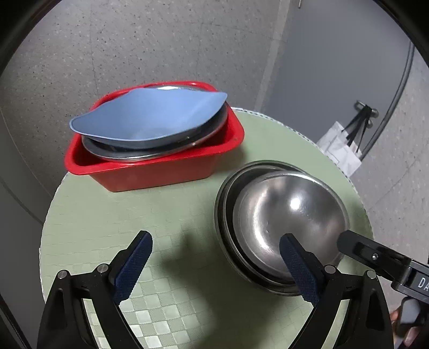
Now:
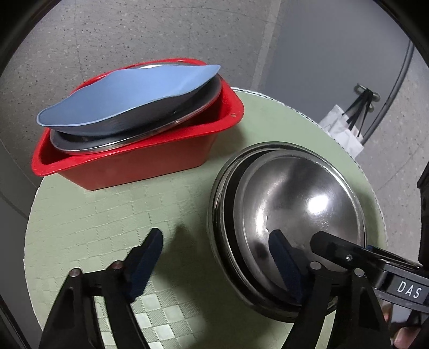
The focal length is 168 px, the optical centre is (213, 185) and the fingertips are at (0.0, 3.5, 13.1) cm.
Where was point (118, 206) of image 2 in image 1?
[138, 207]
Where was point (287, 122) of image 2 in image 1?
[285, 142]
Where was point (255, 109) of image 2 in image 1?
[256, 129]
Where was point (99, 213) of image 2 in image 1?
[121, 211]
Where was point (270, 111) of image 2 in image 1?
[269, 130]
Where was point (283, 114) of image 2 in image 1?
[281, 134]
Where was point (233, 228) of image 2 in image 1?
[233, 231]
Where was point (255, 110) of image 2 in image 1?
[256, 129]
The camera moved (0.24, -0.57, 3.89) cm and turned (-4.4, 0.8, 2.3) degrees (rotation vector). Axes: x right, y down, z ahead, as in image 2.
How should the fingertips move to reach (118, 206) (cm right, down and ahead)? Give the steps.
In image 1: (138, 207)
Lens distortion: too large to triangulate
Estimated depth: about 14.4 cm
Right of the camera: about -9.3 cm
Down from the camera: about 2.1 cm
From the fingertips = (right, down, depth) - fingertips = (-9.3, 2.1, 14.4) - (0.0, 3.5, 13.1) = (-9.3, -1.4, 1.3) cm
Between the fingers? no
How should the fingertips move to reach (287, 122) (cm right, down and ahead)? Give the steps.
In image 1: (285, 142)
Lens distortion: too large to triangulate
Estimated depth: about 26.0 cm
Right of the camera: about 12.9 cm
Down from the camera: about -11.0 cm
From the fingertips = (right, down, depth) - fingertips = (12.9, -11.0, 26.0) - (0.0, 3.5, 13.1) = (12.9, -14.5, 12.9) cm
Between the fingers? no
